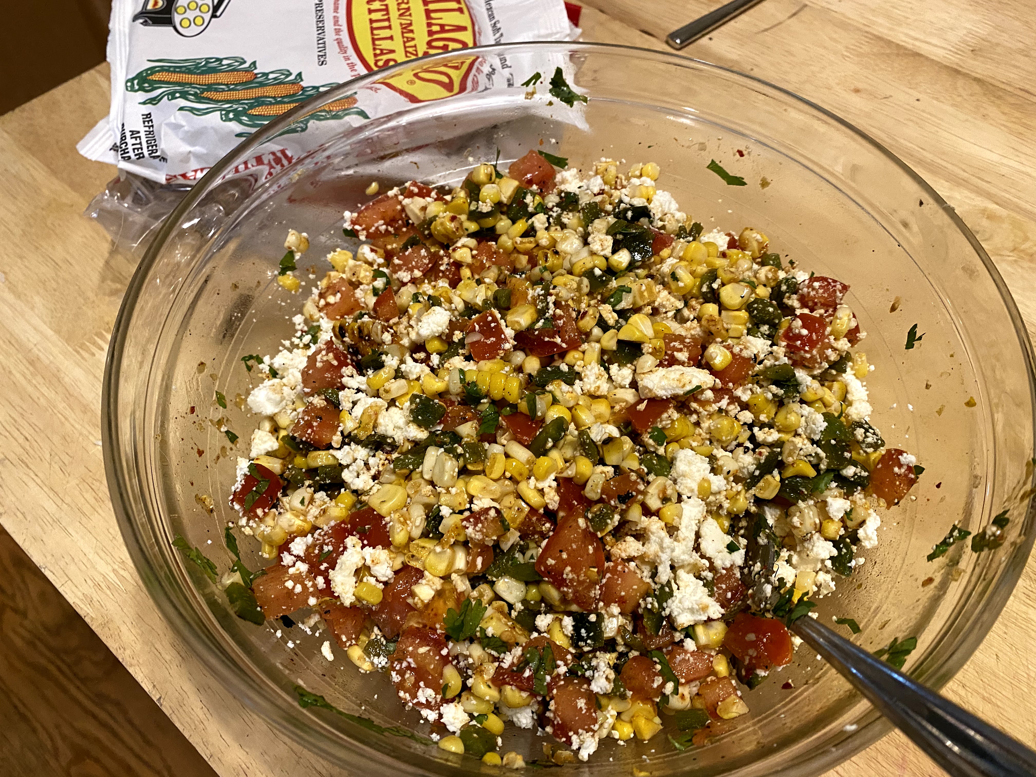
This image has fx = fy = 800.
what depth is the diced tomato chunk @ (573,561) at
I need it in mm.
234
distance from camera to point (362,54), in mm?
346
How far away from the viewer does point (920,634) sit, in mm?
242
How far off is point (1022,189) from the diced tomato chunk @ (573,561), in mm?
245
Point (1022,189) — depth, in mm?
323
